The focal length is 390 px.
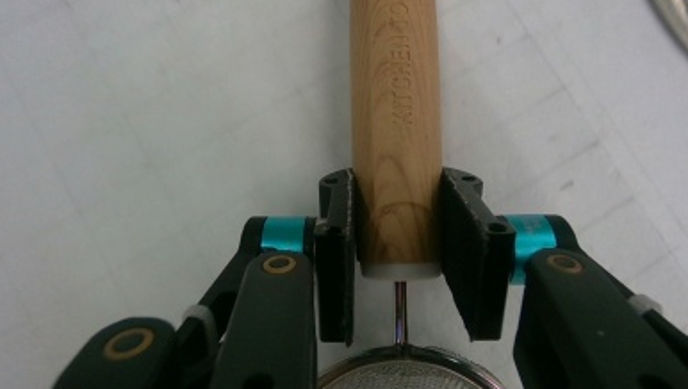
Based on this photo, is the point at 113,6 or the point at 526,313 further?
the point at 113,6

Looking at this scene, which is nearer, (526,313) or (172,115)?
(526,313)

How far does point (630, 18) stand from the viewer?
0.395 ft

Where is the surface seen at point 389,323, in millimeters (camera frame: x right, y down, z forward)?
(13, 37, 111)

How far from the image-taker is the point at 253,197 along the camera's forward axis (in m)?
0.11

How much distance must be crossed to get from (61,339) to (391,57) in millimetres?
117

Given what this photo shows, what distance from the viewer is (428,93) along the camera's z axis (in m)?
0.09

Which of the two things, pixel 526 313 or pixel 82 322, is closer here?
pixel 526 313

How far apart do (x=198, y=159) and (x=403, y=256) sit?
68mm

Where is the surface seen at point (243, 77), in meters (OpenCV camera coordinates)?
(-0.030, -0.035, 0.117)

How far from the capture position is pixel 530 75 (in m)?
0.12

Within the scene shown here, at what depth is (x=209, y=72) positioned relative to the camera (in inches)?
4.62

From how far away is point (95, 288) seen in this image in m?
0.11

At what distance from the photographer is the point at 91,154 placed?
0.376ft

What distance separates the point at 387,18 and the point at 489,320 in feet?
0.23

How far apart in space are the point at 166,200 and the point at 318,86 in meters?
0.06

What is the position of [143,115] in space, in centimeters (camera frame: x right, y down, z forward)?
(-5.9, -2.4, 11.6)

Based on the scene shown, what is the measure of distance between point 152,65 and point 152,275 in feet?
0.20

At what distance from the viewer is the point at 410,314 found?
11.1 centimetres

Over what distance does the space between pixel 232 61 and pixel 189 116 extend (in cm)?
2.1

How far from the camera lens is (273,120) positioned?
4.57 inches
